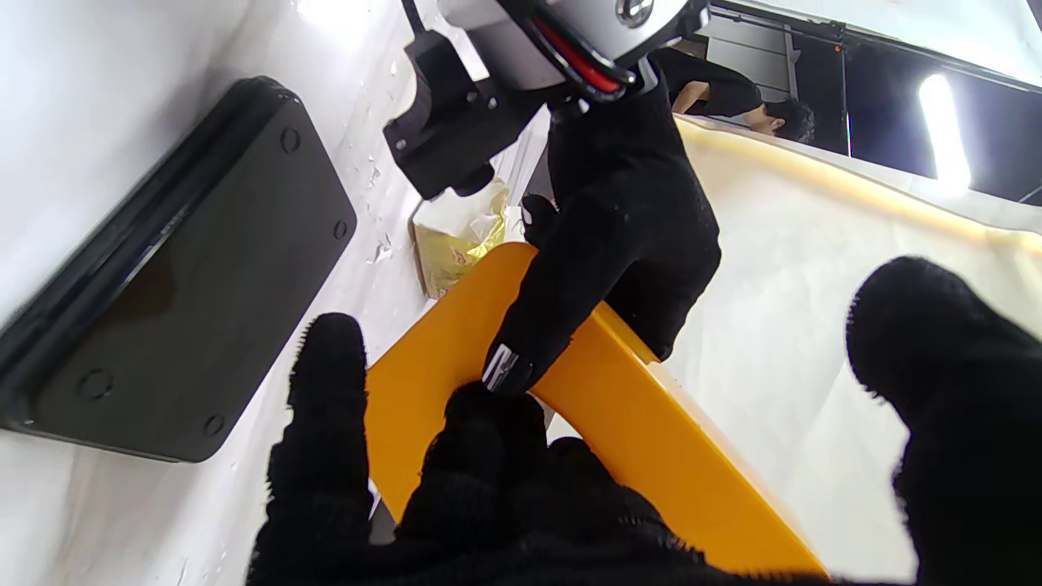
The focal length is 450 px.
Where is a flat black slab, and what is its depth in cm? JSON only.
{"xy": [162, 276], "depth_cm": 16.3}
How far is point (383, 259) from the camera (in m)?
0.384
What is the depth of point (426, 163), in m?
0.144
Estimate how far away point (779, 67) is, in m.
3.303
